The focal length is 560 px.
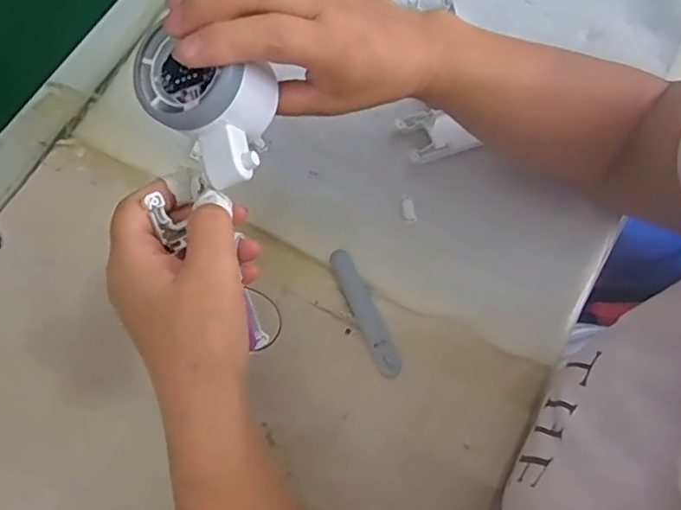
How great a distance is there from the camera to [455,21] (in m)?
0.327

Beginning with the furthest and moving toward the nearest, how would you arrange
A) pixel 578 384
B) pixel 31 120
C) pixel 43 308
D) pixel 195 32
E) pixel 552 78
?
pixel 31 120 → pixel 43 308 → pixel 552 78 → pixel 578 384 → pixel 195 32

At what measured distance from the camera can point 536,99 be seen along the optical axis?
1.169 feet

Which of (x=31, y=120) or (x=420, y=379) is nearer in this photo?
(x=420, y=379)

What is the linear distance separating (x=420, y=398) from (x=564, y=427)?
0.353 ft

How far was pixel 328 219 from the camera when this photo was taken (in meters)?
0.414

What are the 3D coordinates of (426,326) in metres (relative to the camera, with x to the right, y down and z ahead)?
(0.060, 0.050, 0.389)

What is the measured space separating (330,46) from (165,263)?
132 mm

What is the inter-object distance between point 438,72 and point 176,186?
6.48 inches

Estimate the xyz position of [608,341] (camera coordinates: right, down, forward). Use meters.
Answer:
(0.147, 0.047, 0.304)

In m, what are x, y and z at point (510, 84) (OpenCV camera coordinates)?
(0.107, -0.107, 0.349)

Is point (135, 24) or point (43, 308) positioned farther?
point (135, 24)

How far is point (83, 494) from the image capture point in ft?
1.171

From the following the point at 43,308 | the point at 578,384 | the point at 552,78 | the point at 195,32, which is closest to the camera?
the point at 195,32

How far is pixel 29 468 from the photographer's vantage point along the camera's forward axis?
1.188ft

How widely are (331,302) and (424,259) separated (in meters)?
0.075

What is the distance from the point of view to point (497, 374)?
383 millimetres

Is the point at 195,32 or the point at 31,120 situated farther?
the point at 31,120

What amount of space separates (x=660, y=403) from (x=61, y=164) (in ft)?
1.379

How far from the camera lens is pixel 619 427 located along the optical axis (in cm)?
26.8

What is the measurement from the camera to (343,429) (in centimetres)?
37.2

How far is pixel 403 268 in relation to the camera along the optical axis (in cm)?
40.3

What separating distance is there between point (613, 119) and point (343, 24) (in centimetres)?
19.1
